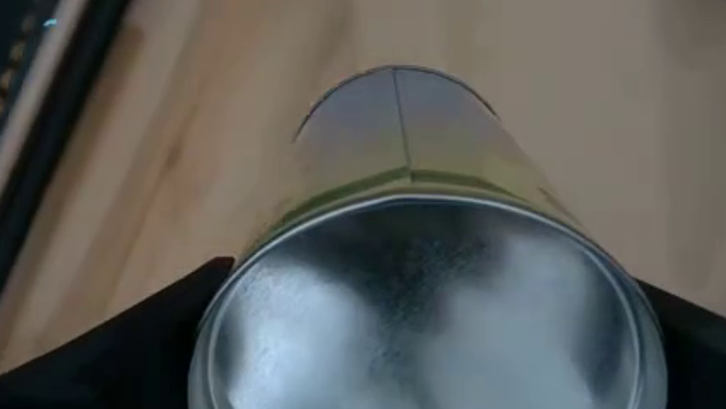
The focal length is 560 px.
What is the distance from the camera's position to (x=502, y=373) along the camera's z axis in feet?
0.269

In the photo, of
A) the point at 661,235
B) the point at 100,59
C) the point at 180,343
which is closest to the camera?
the point at 180,343

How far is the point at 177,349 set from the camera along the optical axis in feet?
0.245

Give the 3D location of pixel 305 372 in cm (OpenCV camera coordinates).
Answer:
(-0.8, 2.5, 8.3)

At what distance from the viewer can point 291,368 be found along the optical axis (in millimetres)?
82

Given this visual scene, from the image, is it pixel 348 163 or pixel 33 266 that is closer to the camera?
pixel 348 163

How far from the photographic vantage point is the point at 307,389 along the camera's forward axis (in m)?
0.083

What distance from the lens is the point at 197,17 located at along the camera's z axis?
1.169 feet

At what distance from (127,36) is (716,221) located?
0.345 metres

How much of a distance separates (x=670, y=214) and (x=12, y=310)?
1.308 feet

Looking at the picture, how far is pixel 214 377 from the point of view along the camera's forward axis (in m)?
0.082

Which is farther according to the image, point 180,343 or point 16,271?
point 16,271

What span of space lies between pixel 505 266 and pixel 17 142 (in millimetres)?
367

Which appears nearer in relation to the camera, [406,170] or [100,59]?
[406,170]

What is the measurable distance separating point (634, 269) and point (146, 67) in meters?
0.308

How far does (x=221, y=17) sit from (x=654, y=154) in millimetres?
269

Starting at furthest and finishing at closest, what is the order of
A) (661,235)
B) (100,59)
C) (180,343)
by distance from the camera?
(100,59)
(661,235)
(180,343)

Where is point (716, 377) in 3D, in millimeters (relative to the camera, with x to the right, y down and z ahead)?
(45, 22, 70)

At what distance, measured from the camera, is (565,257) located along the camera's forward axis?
0.251 feet

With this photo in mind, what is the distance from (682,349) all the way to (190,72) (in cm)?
34.1

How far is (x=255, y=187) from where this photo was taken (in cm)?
36.7

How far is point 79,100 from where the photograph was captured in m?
0.357

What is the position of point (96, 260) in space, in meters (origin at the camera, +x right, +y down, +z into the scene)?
(-0.178, 0.038, 0.372)
